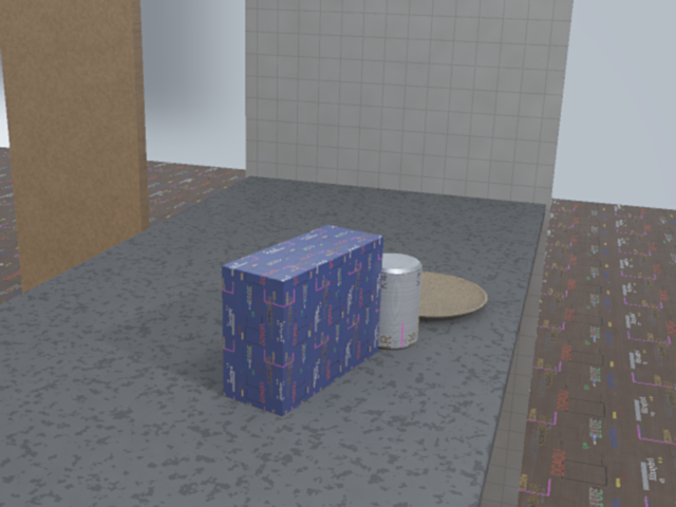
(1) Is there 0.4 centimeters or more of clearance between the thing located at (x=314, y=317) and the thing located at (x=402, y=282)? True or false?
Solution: true
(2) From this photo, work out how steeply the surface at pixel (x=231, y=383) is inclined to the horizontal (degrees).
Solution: around 90 degrees
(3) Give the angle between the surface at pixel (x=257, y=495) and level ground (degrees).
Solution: around 0 degrees
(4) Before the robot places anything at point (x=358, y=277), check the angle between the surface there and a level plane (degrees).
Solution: around 90 degrees
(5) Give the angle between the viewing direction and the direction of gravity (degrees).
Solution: around 72 degrees
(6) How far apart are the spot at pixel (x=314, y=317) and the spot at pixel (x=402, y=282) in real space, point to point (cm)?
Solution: around 17.0 centimeters
